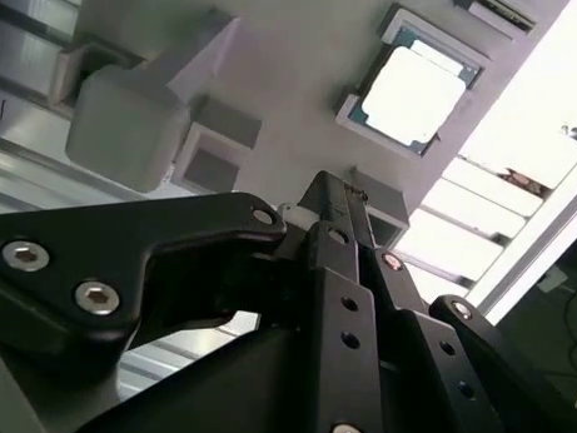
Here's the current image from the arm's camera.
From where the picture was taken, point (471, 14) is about 24.5cm away.
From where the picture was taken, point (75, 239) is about 8.1cm away.
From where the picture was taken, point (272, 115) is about 28.1cm away.
